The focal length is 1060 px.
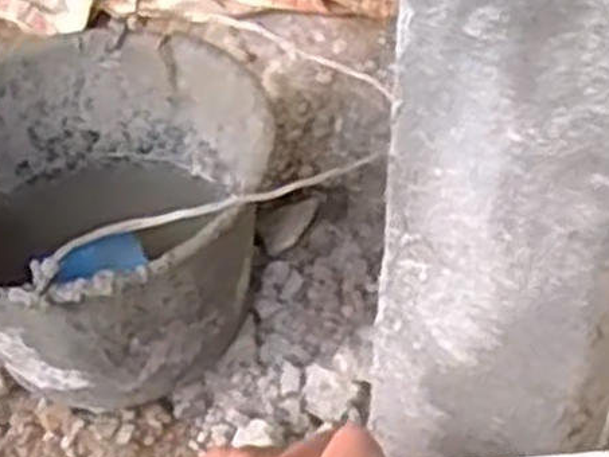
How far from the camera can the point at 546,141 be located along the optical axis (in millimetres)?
341

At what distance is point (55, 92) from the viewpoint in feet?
2.56

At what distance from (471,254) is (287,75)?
553 mm

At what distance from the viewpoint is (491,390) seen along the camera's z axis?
1.538 feet

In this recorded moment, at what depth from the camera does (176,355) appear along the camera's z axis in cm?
72.0

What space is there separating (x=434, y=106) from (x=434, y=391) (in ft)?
0.60

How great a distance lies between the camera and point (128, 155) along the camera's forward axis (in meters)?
0.82

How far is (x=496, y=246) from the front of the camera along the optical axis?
0.39m

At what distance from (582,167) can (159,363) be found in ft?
1.41

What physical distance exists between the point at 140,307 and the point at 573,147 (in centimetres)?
36.8

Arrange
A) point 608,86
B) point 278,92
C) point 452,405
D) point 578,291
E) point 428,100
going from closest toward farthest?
1. point 608,86
2. point 428,100
3. point 578,291
4. point 452,405
5. point 278,92

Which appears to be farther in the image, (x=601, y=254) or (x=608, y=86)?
(x=601, y=254)

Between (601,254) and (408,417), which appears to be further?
(408,417)

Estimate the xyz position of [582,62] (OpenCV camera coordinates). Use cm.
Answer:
(8.2, -4.9, 31.1)

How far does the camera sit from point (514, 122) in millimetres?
341

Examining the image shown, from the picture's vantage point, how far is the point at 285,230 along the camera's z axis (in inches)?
32.95

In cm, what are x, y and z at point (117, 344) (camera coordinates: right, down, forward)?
(-11.8, 7.3, 67.9)

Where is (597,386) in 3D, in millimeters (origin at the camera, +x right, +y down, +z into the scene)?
(118, 64, 429)

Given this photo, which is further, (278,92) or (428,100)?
(278,92)

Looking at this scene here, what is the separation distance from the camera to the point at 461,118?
0.35m

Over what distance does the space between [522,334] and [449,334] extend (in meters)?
0.04

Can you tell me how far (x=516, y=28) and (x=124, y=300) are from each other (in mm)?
374

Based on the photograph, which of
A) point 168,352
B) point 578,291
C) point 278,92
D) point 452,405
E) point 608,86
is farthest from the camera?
point 278,92
